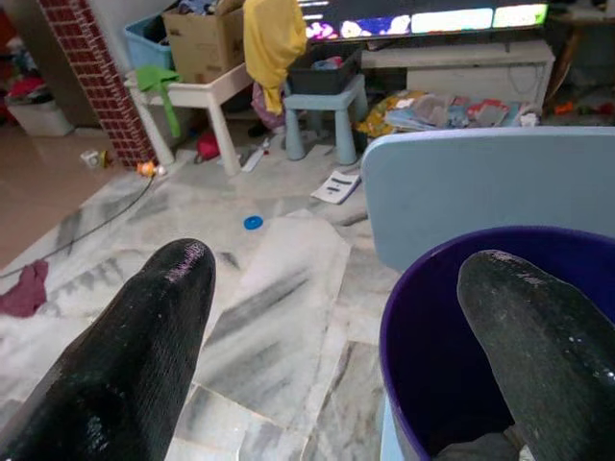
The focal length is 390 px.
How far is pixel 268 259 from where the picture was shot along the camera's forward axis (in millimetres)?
1320

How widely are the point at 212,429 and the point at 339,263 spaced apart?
0.60 metres

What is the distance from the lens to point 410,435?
0.24 m

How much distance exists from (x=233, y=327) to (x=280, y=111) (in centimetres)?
93.6

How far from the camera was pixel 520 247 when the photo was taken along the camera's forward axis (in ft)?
1.27

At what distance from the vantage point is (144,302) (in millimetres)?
68

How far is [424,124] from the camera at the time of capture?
3.851ft

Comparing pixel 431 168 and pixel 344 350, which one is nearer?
pixel 431 168

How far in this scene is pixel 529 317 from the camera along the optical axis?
0.240 feet

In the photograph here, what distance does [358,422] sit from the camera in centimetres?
87.0

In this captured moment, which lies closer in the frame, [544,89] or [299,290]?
[299,290]

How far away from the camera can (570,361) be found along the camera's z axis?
0.06m

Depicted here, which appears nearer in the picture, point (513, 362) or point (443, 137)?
point (513, 362)

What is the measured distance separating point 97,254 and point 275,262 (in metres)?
0.73

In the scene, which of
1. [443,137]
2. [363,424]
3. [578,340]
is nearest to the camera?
[578,340]

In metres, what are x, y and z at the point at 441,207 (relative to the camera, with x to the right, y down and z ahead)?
(0.170, -0.025, 0.497)

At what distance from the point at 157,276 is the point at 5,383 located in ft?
4.53

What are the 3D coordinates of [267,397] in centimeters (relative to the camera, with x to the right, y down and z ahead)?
(-10.2, 41.6, 94.4)

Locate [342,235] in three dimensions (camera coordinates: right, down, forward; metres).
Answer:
(0.116, 0.030, 1.356)

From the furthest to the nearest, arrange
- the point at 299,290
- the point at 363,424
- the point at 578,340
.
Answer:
1. the point at 299,290
2. the point at 363,424
3. the point at 578,340

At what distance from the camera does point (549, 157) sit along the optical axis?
1.420ft

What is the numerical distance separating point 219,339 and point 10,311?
781mm
